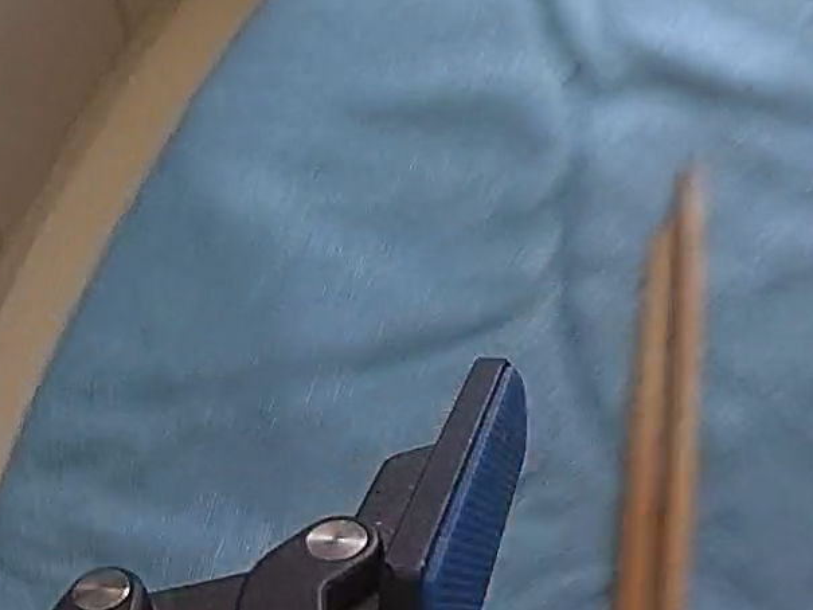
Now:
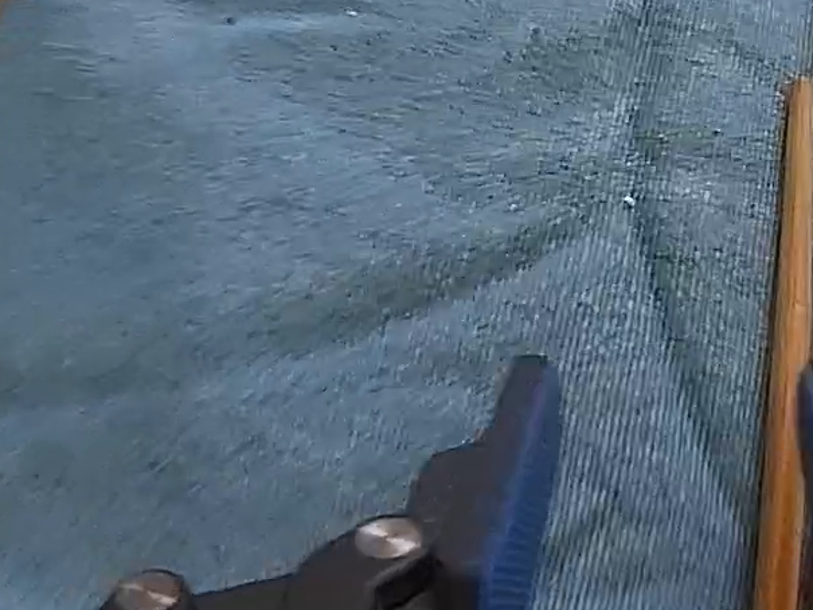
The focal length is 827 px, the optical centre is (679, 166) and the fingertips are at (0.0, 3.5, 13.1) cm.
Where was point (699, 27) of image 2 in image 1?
[596, 200]
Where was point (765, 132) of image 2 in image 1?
[635, 265]
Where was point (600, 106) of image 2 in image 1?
[531, 249]
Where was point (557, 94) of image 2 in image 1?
[504, 242]
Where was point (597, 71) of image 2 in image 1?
[529, 229]
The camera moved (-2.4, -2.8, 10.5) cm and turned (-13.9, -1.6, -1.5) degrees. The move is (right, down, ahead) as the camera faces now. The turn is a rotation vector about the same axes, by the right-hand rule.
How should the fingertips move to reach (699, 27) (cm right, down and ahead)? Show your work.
Match in image 1: (596, 200)
Lens distortion: small
Without the rotation = (596, 200) rotated by (13.9, 1.6, 1.5) degrees = (620, -5)
Disparity in x = 620 - 699 = -79 px
Pixels from centre = 620 - 679 = -59 px
Depth = (focal length · move right - pixels from centre · move ahead) / disparity = (827 · (-2.4) - (-59) · 10.5) / (-79) = (-1984.8 - (-619.5)) / (-79) = -1365.3 / (-79) = 17.3 cm
Right of the camera = (x - centre x) · depth / focal length = (699 - 679) · 17.3 / 827 = 0.4 cm
Down from the camera = (y - centre y) · depth / focal length = (27 - 166) · 17.3 / 827 = -2.9 cm
From the fingertips = (right, down, depth) - fingertips = (0.4, -2.9, 17.3) - (0.0, 3.5, 13.1) = (0.4, -6.4, 4.2) cm
Is that point where the fingertips would close? no
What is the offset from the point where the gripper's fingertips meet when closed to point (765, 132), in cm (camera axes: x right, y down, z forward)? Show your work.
Match in image 1: (635, 265)
Lens distortion: small
Without the rotation = (635, 265) rotated by (13.9, 1.6, 1.5) degrees = (658, 63)
Disparity in x = 658 - 765 = -107 px
Pixels from centre = 658 - 679 = -21 px
Depth = (focal length · move right - pixels from centre · move ahead) / disparity = (827 · (-2.4) - (-21) · 10.5) / (-107) = (-1984.8 - (-220.5)) / (-107) = -1764.3 / (-107) = 16.5 cm
Right of the camera = (x - centre x) · depth / focal length = (765 - 679) · 16.5 / 827 = 1.7 cm
Down from the camera = (y - centre y) · depth / focal length = (132 - 166) · 16.5 / 827 = -0.7 cm
From the fingertips = (right, down, depth) - fingertips = (1.7, -0.7, 16.5) - (0.0, 3.5, 13.1) = (1.7, -4.2, 3.4) cm
Is that point where the fingertips would close? no
